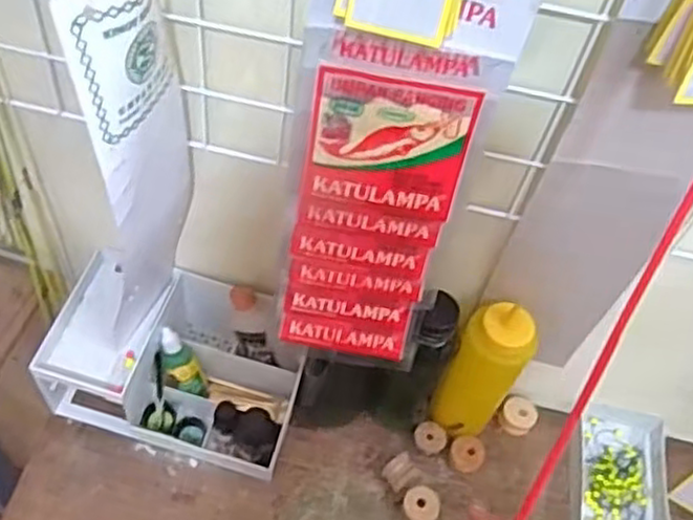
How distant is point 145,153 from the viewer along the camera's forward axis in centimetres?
48.8

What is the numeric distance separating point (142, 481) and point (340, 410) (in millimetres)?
201

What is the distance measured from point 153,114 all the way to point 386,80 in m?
0.150

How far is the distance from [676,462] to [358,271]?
17.43 inches

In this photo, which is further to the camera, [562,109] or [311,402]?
[311,402]

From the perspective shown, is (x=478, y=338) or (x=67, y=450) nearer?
(x=478, y=338)

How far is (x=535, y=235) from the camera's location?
22.09 inches

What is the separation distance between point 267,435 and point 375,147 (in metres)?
0.330

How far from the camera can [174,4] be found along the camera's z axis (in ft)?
1.577

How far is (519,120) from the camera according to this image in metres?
0.492

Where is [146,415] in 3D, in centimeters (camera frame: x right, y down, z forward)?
(-19.5, 15.2, 72.0)

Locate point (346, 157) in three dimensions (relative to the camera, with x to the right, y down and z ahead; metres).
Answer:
(0.000, -0.065, 0.480)

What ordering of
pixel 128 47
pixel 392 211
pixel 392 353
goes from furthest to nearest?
pixel 392 353 → pixel 392 211 → pixel 128 47

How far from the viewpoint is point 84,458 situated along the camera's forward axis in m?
0.702

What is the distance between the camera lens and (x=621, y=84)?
43.7cm

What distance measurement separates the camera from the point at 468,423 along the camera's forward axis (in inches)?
28.33

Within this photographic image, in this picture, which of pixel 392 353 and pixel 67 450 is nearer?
pixel 392 353

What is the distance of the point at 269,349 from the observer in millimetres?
707

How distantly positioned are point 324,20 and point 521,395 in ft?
1.570

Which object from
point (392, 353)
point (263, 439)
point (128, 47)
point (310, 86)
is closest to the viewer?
point (128, 47)

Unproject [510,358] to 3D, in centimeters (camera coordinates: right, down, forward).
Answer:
(13.3, 8.0, 61.8)

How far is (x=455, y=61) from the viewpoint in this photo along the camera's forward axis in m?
0.436

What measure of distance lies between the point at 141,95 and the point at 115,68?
0.110ft
